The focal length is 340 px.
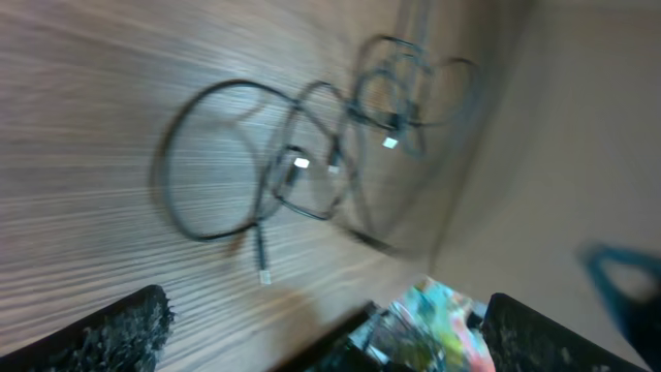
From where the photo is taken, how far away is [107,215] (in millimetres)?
192

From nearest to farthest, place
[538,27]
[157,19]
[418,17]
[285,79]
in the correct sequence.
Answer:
[157,19] → [285,79] → [418,17] → [538,27]

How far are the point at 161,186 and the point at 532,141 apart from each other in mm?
856

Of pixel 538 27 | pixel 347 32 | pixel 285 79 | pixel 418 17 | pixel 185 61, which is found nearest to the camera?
pixel 185 61

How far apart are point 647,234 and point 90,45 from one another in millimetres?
978

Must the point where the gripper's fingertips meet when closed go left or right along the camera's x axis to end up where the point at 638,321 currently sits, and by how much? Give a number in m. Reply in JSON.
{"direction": "right", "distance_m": 0.198}

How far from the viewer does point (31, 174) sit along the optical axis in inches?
6.18

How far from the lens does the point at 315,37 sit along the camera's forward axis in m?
0.27

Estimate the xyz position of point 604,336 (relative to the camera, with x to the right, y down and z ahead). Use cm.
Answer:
(62.6, 34.2, 75.9)

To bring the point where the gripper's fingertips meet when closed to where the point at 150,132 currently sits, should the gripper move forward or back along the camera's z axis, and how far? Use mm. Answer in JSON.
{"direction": "forward", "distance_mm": 98}

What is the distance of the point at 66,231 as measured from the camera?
7.00 inches

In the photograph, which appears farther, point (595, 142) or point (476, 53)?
point (595, 142)

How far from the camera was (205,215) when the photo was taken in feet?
0.81

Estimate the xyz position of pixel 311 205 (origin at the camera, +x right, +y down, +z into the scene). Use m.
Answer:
(-0.021, 0.019, 0.353)

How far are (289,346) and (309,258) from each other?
5.41 inches

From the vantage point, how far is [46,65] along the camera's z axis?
0.15 m

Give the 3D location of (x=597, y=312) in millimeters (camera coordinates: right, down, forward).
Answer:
(614, 289, 764)

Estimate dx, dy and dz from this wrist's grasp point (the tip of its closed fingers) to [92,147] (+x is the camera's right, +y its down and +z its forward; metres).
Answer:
(-0.124, -0.054, 0.078)

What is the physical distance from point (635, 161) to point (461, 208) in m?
0.38

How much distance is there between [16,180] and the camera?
154mm

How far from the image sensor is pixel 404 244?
0.66 m

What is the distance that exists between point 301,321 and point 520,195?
66.7cm

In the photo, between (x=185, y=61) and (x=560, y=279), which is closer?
(x=185, y=61)

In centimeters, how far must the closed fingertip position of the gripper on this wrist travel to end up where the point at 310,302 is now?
36.4

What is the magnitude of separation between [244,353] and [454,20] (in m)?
0.50

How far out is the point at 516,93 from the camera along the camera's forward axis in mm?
826

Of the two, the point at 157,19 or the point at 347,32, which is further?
the point at 347,32
